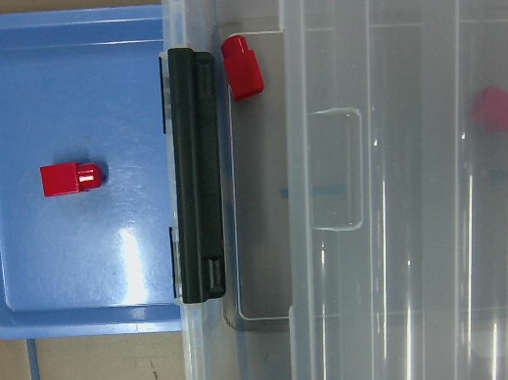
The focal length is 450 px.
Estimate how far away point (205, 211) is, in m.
0.324
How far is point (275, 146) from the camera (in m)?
0.478
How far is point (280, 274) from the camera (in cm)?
49.3
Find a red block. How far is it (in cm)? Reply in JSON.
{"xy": [242, 68], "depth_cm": 44.0}
